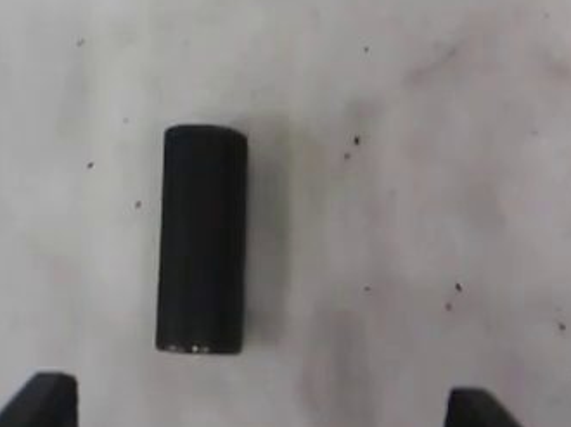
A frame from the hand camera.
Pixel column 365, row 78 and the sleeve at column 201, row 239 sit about 43 mm from each other.
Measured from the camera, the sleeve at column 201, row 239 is 154 mm away.
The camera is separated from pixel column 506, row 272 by 153 mm.
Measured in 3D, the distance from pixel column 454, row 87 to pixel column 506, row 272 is 35 mm.
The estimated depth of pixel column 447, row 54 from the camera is 158 mm.
